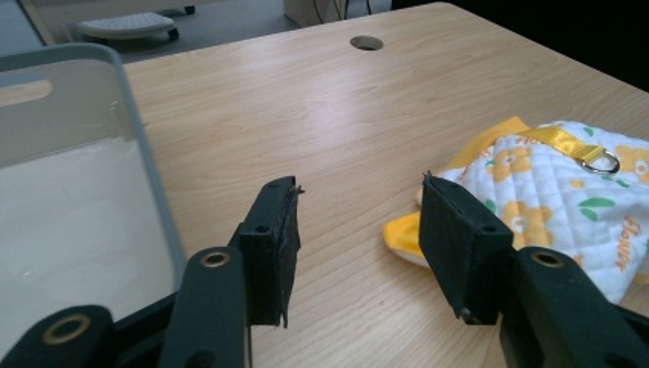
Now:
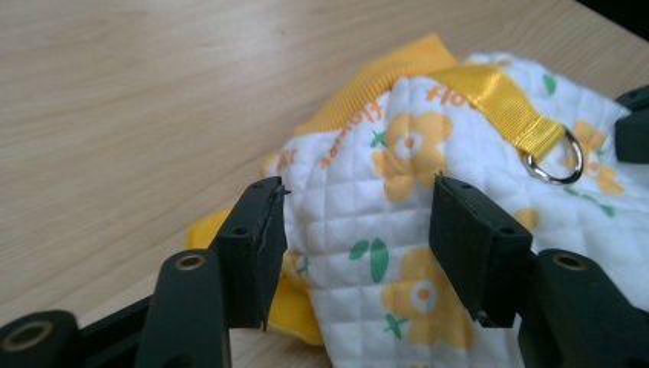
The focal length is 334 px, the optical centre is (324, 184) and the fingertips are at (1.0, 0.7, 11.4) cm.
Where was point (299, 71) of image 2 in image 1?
[425, 138]
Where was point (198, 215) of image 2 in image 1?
[378, 218]
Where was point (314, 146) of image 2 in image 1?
[454, 174]
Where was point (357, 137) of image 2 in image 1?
[477, 163]
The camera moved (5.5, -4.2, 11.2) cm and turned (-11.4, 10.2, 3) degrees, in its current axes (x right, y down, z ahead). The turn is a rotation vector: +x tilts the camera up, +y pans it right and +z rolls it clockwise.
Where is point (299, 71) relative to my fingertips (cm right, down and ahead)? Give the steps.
Match in image 1: (425, 138)
Lens distortion: small
Corrected for the turn = (425, 138) rotated by (11.4, -10.2, -3) degrees = (362, 67)
Disparity in x = 362 - 299 = 63 px
Pixels from centre = 362 - 324 = 38 px
Depth = (focal length * move right - pixels from centre * move ahead) / disparity = (334 * 5.5 - 38 * 11.2) / 63 = (1837 - 425.6) / 63 = 1411.4 / 63 = 22.4 cm
Right of the camera = (x - centre x) * depth / focal length = (299 - 324) * 22.4 / 334 = -1.7 cm
Down from the camera = (y - centre y) * depth / focal length = (71 - 184) * 22.4 / 334 = -7.6 cm
From the fingertips = (right, down, depth) - fingertips = (-1.7, -7.6, 22.4) - (1.0, 0.7, 11.4) = (-2.7, -8.3, 11.0) cm
Between the fingers? no
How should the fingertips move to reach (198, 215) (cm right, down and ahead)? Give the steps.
Match in image 1: (378, 218)
Lens distortion: small
Corrected for the turn = (378, 218) rotated by (11.4, -10.2, -3) degrees = (318, 150)
Disparity in x = 318 - 198 = 120 px
Pixels from centre = 318 - 324 = -6 px
Depth = (focal length * move right - pixels from centre * move ahead) / disparity = (334 * 5.5 - (-6) * 11.2) / 120 = (1837 - (-67.2)) / 120 = 1904.2 / 120 = 15.9 cm
Right of the camera = (x - centre x) * depth / focal length = (198 - 324) * 15.9 / 334 = -6.0 cm
Down from the camera = (y - centre y) * depth / focal length = (215 - 184) * 15.9 / 334 = 1.5 cm
From the fingertips = (right, down, depth) - fingertips = (-6.0, 1.5, 15.9) - (1.0, 0.7, 11.4) = (-7.0, 0.8, 4.5) cm
Between the fingers? no
